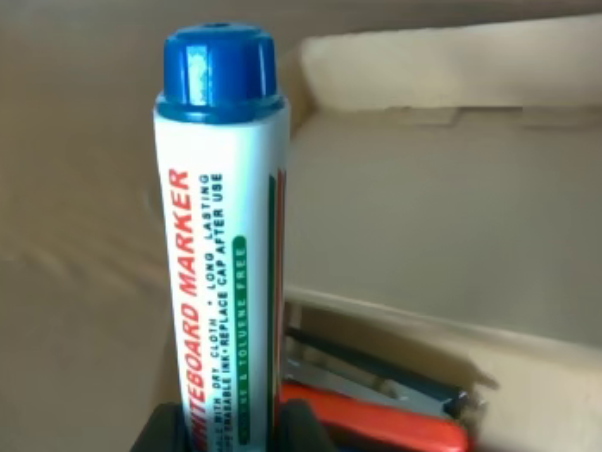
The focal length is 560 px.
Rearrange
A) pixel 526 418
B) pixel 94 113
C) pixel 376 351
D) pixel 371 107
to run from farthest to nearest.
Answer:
pixel 94 113 → pixel 371 107 → pixel 376 351 → pixel 526 418

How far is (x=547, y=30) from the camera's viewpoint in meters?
0.252

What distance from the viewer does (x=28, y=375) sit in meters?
0.406

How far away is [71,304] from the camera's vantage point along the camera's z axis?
0.402 metres

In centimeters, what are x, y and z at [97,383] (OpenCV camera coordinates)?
(-14.1, 11.0, 37.4)

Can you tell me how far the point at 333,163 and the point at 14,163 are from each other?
12.16 inches

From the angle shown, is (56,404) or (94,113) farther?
(94,113)

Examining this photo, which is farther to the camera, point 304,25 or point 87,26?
point 87,26

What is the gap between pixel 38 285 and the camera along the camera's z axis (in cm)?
42.4

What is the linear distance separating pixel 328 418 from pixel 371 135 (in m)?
0.155

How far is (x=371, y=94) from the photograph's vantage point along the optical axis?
0.316 m

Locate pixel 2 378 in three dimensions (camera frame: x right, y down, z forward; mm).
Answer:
(-237, 122, 419)

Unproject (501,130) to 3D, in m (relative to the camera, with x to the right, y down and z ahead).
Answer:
(0.099, -0.048, 0.291)

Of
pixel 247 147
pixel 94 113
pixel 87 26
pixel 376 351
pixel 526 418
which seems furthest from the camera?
pixel 87 26

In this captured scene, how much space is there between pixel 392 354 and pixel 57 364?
0.253 metres

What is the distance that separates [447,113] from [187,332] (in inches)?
10.35

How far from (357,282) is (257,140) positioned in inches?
9.78

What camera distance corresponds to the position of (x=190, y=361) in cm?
7.2

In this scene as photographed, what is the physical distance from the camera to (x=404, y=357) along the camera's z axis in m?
0.282

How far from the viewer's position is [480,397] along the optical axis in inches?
10.41

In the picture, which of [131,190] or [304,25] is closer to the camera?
[304,25]

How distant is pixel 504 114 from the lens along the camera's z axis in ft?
0.961

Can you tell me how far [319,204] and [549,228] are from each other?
0.118 metres
